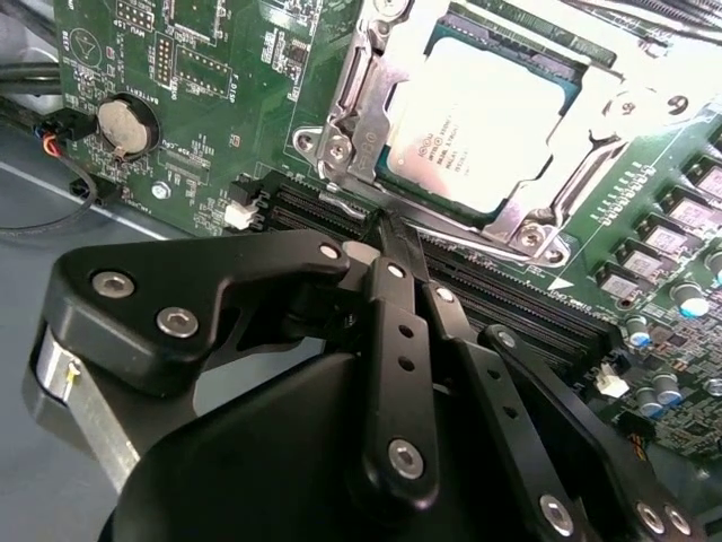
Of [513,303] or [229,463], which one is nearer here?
[229,463]

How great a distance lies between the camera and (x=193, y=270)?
0.282ft

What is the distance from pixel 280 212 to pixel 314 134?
1.21 inches

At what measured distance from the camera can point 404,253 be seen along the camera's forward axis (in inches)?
5.38

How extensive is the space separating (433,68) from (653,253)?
0.090 metres

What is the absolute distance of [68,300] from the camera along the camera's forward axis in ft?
0.223

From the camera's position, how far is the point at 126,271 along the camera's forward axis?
0.078 m

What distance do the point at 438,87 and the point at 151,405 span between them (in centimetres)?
10.7

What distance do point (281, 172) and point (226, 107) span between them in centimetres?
2.9

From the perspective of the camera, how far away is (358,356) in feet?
0.307

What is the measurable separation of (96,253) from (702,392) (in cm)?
21.0

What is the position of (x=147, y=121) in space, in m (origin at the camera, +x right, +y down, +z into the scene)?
(-0.078, -0.054, 0.163)

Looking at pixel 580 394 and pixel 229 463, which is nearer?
pixel 229 463

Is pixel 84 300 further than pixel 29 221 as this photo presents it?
No

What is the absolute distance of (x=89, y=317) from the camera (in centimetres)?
6.8

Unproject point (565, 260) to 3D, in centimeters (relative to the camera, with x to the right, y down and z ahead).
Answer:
(7.1, -0.2, 15.4)

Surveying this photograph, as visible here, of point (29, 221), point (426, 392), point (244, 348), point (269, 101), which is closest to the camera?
point (426, 392)

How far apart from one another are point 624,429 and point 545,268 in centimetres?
8.9

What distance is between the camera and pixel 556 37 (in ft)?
0.383

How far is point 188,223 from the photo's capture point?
19.2cm

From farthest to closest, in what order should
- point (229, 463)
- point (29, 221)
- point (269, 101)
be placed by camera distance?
point (29, 221) > point (269, 101) > point (229, 463)

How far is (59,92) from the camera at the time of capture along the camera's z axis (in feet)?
0.597

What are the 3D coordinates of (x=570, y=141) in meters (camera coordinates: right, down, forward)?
(0.060, -0.036, 0.127)
